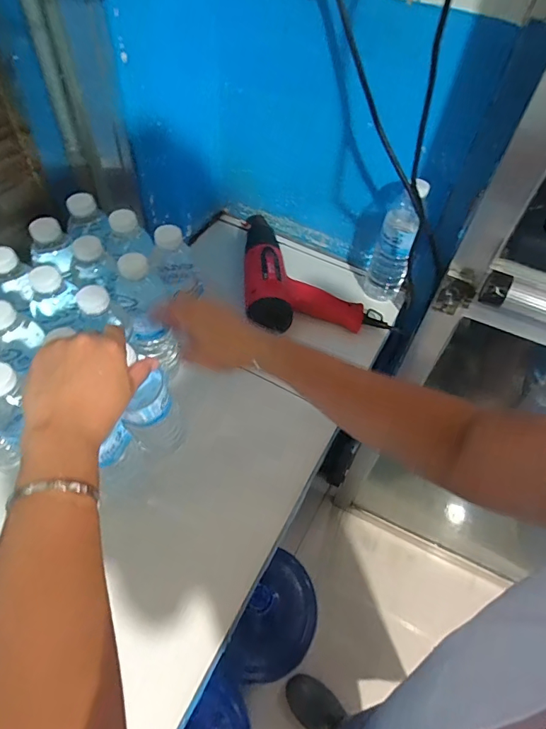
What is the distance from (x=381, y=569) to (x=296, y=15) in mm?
1353

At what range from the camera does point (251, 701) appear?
3.368 feet

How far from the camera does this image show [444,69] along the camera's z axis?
523 millimetres

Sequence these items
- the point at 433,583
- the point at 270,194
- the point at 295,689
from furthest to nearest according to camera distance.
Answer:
the point at 433,583
the point at 295,689
the point at 270,194

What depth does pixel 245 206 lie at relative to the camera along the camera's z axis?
834 mm

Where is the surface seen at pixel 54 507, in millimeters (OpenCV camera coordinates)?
(-133, 87, 262)

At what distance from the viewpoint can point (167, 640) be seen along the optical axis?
17.71 inches

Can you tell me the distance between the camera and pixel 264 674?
83.1 cm

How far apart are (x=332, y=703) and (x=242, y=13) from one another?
1410 millimetres

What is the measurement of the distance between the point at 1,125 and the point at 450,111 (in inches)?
27.12

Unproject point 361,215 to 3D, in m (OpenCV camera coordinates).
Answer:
(0.150, -0.254, 0.733)

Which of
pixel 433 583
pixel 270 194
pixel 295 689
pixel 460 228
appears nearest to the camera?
pixel 460 228

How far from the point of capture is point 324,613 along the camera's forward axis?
5.269ft

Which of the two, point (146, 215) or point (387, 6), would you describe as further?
point (146, 215)

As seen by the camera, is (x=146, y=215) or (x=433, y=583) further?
(x=433, y=583)

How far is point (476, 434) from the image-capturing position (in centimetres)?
37.0

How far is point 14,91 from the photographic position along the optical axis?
663 millimetres

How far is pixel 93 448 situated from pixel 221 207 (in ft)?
2.15

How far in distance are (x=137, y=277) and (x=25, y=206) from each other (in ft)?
1.45

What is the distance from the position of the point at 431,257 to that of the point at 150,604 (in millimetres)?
609

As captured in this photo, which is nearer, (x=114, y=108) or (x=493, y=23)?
(x=493, y=23)

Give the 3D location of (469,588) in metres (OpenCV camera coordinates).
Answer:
(0.576, 0.654, 1.258)

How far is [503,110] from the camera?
1.759ft
